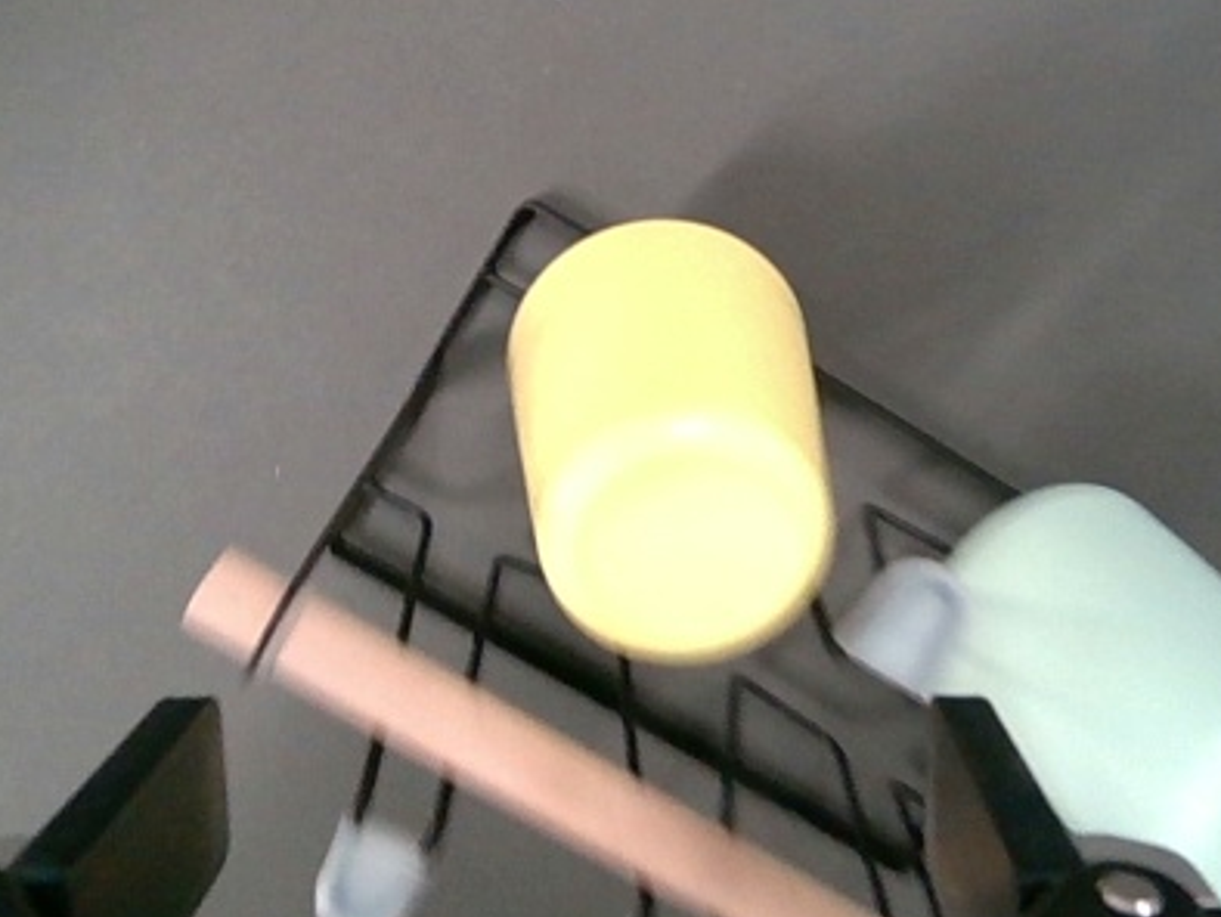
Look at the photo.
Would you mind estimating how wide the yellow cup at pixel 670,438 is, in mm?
The real width of the yellow cup at pixel 670,438 is roughly 60 mm.

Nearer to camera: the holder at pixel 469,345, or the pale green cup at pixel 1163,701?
Looking at the holder at pixel 469,345 and the pale green cup at pixel 1163,701, the camera sits closer to the pale green cup.

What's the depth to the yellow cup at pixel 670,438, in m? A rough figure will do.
The distance from the camera to the yellow cup at pixel 670,438 is 0.22 m.

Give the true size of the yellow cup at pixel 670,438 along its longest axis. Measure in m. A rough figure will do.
The overall length of the yellow cup at pixel 670,438 works out to 0.10 m.

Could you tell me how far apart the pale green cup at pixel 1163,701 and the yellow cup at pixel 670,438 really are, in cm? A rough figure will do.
The distance separating the pale green cup at pixel 1163,701 and the yellow cup at pixel 670,438 is roughly 12 cm.

